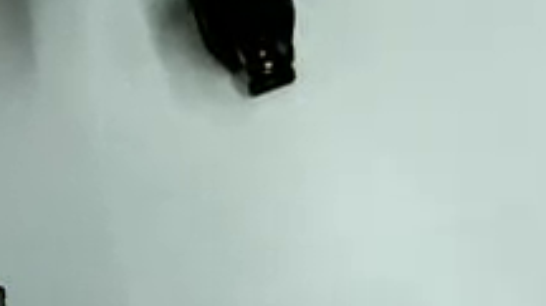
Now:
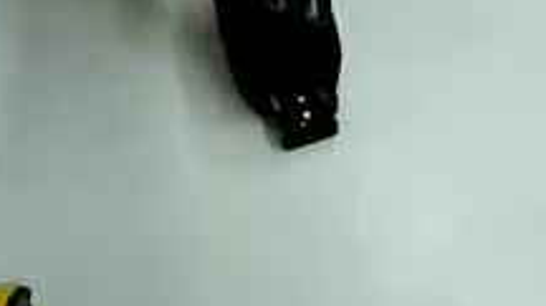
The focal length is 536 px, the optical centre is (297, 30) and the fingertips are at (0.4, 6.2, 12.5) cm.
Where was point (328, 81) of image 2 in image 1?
[284, 35]
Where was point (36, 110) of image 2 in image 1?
[24, 86]
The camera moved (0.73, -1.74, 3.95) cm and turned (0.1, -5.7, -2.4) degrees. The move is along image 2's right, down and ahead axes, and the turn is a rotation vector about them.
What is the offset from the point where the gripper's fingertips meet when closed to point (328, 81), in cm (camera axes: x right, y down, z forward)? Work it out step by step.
In image 1: (284, 35)
Lens distortion: small
Without the rotation = (284, 35) rotated by (-0.1, 5.7, 2.4) degrees = (337, 37)
Shift in y = 37 - 81 = -44 px
Pixels from centre = 37 - 30 = 7 px
Depth = (focal length * move down - pixels from centre * move ahead) / shift = (536 * (-1.74) - 7 * 3.95) / (-44) = (-932.64 - 27.65) / (-44) = -960.29 / (-44) = 21.8 cm
Right of the camera = (x - centre x) * depth / focal length = (328 - 297) * 21.8 / 536 = 1.3 cm
Down from the camera = (y - centre y) * depth / focal length = (81 - 30) * 21.8 / 536 = 2.1 cm
Offset = (right, down, depth) - fingertips = (1.3, 2.1, 21.8) - (0.4, 6.2, 12.5) = (0.9, -4.1, 9.3) cm
Between the fingers? no
